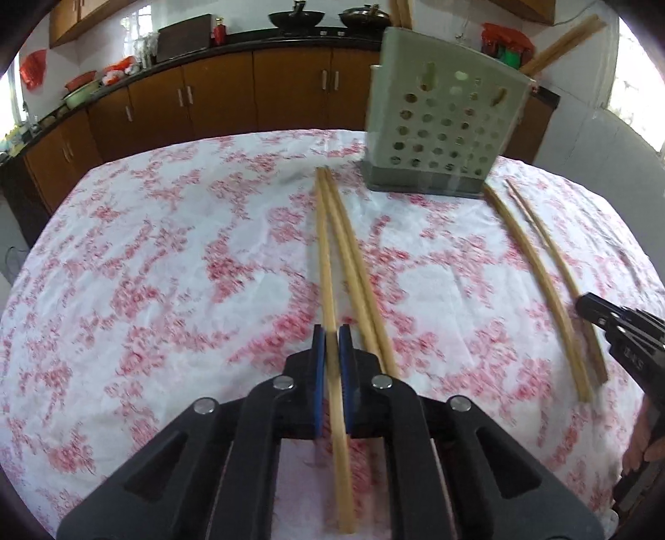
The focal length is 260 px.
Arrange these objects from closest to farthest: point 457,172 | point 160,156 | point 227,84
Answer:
point 457,172, point 160,156, point 227,84

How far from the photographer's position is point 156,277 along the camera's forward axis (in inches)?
5.71

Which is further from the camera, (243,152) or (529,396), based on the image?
(243,152)

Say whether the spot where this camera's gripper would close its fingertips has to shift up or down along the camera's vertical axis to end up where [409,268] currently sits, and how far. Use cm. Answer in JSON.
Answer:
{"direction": "up", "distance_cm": 3.6}

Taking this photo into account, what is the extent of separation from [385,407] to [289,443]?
5.5 cm

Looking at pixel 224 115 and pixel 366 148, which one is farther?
pixel 224 115

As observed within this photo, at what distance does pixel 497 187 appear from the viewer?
253mm

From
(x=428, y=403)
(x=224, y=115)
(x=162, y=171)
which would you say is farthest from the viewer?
(x=224, y=115)

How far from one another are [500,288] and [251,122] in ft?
4.50

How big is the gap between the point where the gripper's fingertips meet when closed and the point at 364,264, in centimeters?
5.2

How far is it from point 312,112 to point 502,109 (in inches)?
48.11

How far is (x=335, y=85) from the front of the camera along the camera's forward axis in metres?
1.02

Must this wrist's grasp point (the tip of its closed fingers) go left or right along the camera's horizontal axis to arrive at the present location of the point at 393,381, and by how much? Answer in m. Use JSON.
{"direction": "right", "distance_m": 0.021}

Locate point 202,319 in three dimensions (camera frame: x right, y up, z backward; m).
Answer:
(-0.073, -0.027, -0.131)

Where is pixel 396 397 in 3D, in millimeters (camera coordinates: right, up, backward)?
(20, -39, -71)

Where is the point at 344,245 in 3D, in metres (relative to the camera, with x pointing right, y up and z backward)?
(0.009, 0.017, -0.167)

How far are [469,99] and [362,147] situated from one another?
146 millimetres

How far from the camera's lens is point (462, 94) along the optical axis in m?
0.14

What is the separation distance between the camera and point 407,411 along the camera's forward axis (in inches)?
2.53

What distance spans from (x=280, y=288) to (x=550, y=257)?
0.821 ft

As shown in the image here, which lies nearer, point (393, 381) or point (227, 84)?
point (393, 381)

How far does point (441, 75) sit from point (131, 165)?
14.72 inches

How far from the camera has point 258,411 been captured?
2.51 inches

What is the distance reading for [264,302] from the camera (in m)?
0.14

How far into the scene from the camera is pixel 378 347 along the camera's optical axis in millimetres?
125

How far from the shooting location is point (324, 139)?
10.97 inches

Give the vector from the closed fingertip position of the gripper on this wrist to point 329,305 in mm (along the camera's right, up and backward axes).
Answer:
(-1, 16, -7)
